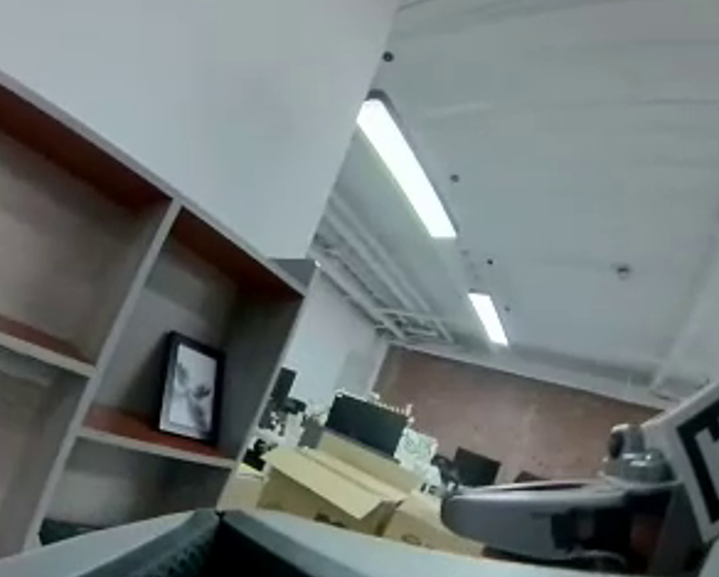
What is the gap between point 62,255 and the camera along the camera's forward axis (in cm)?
36.3

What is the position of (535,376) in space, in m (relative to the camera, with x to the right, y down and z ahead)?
(2.262, 1.038, 4.795)

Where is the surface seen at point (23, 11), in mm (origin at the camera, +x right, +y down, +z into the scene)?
(-374, -378, 285)

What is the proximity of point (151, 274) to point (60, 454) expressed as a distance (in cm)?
28.2

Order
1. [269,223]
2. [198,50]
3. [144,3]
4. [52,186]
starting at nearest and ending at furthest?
[52,186] → [144,3] → [198,50] → [269,223]

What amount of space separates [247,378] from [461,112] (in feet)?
7.07

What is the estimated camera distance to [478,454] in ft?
14.52

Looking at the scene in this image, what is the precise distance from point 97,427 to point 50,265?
217mm

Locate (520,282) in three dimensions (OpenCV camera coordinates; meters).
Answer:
(1.543, -0.074, 3.718)

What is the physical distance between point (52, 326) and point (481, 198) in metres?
2.90

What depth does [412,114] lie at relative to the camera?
91.12 inches

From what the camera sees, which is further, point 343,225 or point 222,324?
point 343,225

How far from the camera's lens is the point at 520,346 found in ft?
16.38

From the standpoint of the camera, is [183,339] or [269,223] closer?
[183,339]

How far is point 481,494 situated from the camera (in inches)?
8.46

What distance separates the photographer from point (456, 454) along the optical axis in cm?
458.1

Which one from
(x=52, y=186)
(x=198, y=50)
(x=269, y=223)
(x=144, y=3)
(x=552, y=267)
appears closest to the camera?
(x=52, y=186)

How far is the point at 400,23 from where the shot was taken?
1743mm

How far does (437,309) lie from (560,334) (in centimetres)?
149.1

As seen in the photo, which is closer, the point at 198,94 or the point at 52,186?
the point at 52,186

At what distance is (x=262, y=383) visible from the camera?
527 millimetres

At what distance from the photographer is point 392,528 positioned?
5.367ft

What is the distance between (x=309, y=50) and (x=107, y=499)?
928 millimetres
